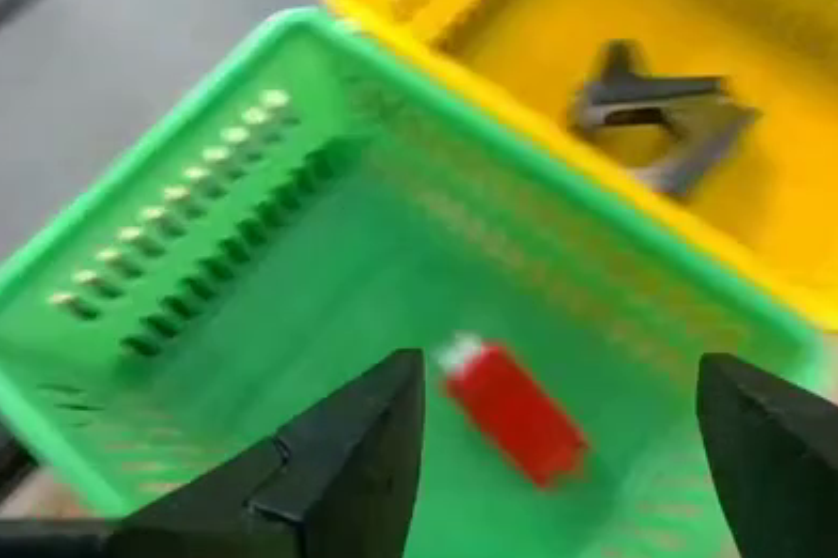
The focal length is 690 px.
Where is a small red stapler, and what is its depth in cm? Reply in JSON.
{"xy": [509, 409], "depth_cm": 17.0}
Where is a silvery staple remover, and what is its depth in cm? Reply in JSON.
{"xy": [657, 110], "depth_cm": 20.2}
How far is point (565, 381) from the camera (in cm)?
19.1
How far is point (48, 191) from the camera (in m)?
0.94
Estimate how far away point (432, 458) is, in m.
0.18
